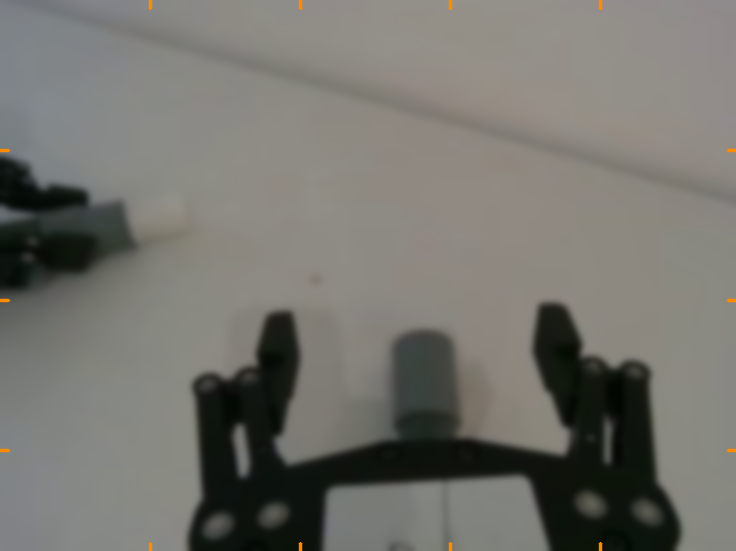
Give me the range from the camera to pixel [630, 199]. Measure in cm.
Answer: 33.4
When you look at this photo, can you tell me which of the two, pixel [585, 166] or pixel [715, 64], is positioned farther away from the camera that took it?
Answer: pixel [585, 166]
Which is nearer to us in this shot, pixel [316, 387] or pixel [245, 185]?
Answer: pixel [316, 387]
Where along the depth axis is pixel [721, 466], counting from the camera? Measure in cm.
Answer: 22.5
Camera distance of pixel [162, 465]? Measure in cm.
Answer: 21.5
